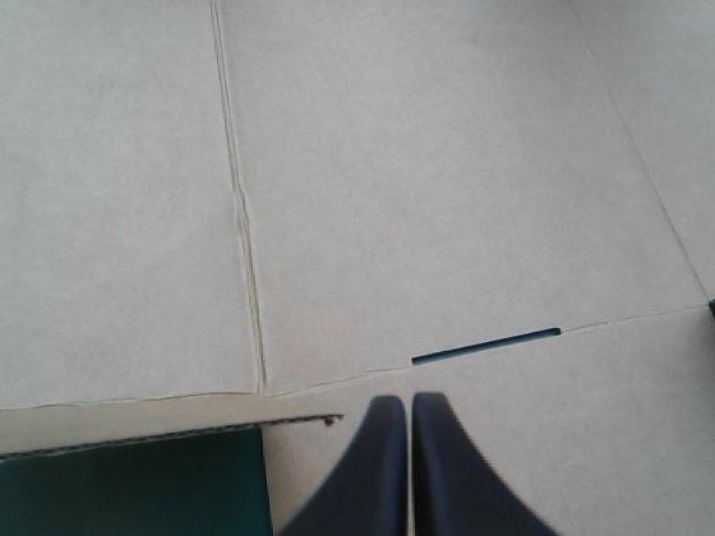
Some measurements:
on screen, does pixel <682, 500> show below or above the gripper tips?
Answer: Below.
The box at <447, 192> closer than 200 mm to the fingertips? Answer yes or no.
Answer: Yes.
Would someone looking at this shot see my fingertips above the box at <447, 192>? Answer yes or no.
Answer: No.
